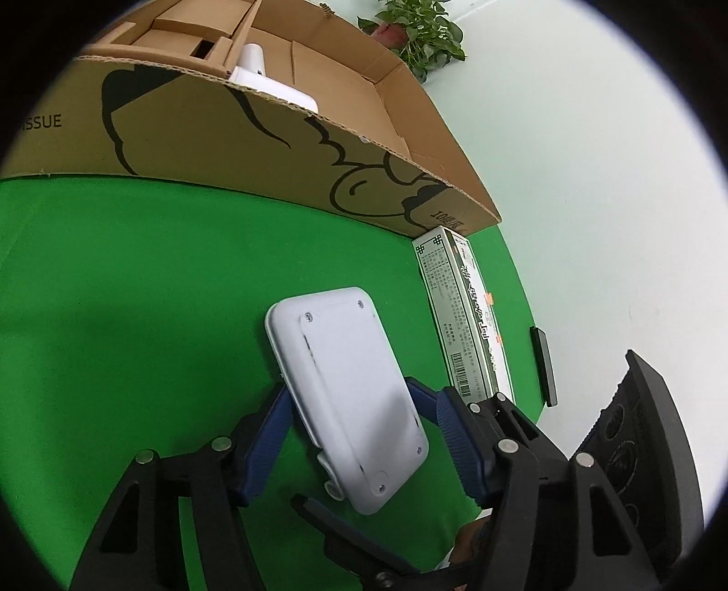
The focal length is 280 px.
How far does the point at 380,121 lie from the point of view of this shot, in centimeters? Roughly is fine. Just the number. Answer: 30
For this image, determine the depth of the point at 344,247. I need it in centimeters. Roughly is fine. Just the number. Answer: 18
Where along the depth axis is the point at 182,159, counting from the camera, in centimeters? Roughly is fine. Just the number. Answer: 9
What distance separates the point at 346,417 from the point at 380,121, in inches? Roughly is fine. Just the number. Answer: 14
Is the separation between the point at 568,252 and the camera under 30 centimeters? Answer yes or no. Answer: No.
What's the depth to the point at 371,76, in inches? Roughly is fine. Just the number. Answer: 13
